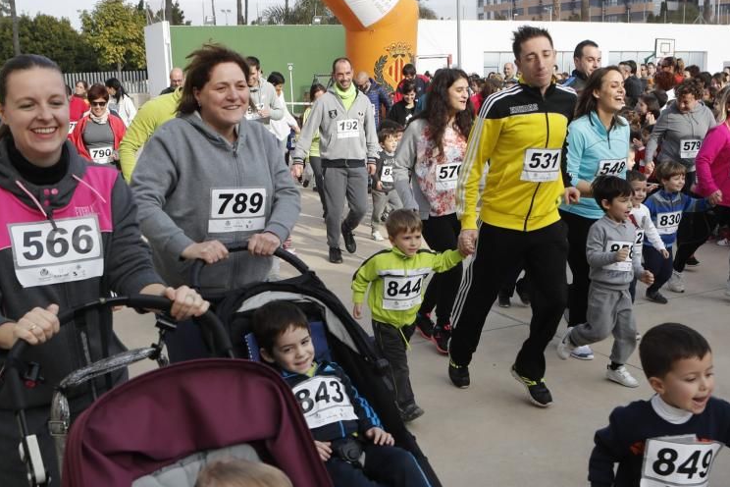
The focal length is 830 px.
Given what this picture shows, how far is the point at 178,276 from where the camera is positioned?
12.0 ft

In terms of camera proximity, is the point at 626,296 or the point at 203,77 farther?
the point at 626,296

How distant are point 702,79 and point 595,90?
5351 mm

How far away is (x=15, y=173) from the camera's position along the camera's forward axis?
2.56 metres

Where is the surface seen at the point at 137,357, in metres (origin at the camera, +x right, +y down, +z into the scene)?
(-0.66, 0.34, 2.45)

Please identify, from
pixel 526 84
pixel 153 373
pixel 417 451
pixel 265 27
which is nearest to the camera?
pixel 153 373

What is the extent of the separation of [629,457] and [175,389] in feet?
4.52

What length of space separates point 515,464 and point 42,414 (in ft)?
7.43

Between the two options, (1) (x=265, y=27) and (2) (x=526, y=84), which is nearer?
(2) (x=526, y=84)

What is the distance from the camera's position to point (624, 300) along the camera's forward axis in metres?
5.00

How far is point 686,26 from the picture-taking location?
35.0 metres

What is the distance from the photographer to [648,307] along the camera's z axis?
658 centimetres

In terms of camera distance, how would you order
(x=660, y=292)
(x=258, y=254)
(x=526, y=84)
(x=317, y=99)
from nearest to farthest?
(x=258, y=254)
(x=526, y=84)
(x=660, y=292)
(x=317, y=99)

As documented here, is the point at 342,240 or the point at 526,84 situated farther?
the point at 342,240

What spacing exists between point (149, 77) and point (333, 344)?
59.6 ft

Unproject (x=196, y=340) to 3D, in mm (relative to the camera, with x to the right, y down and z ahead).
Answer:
(-626, 361, 3108)

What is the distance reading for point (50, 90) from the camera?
2.54 meters

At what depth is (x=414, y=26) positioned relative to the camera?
1594cm

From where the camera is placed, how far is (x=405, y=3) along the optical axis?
51.0ft

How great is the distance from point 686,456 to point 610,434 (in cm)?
23

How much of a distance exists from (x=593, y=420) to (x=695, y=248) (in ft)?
11.9

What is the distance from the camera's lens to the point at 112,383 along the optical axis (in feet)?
9.08

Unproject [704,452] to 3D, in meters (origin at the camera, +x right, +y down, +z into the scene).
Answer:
(1.03, 0.63, 2.46)
